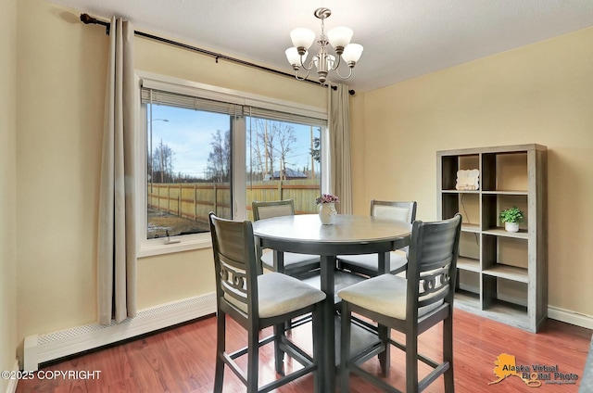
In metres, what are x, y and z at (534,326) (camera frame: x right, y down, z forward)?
(1.86, 1.02, 2.34)

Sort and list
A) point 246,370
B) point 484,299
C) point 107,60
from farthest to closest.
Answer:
point 484,299 → point 107,60 → point 246,370

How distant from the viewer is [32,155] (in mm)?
1979

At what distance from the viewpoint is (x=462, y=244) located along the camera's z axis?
3135 mm

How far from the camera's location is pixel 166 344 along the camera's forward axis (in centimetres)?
226

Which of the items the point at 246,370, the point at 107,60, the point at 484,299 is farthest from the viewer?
the point at 484,299

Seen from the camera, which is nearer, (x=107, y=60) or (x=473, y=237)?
(x=107, y=60)

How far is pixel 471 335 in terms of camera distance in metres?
2.34

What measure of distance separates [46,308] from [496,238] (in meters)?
3.74

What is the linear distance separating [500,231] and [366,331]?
5.06ft

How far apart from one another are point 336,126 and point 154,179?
2123 mm

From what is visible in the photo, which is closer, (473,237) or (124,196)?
(124,196)

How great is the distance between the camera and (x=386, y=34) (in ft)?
8.02

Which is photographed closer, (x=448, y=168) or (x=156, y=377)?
(x=156, y=377)

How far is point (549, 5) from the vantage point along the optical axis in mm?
2039

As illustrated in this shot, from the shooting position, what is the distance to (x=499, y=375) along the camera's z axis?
1837 millimetres

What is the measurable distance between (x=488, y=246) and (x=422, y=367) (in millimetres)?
1402

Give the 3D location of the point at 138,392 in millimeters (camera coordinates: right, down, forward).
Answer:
(-908, 1126, 1721)

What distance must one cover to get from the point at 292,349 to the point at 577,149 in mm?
2720

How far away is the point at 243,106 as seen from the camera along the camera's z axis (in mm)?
2934

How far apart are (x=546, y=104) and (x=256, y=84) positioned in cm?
261

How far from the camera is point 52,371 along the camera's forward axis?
1944 mm

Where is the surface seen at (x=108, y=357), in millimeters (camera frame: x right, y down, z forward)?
(-1309, 1122, 2090)
